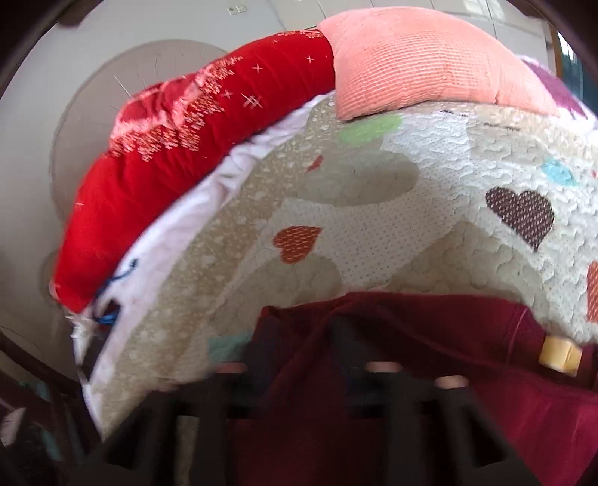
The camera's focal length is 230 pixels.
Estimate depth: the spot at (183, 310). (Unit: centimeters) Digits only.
21

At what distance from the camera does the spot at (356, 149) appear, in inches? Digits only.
10

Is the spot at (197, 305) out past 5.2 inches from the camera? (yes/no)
Yes.

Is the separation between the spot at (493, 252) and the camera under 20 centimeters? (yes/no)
Yes.

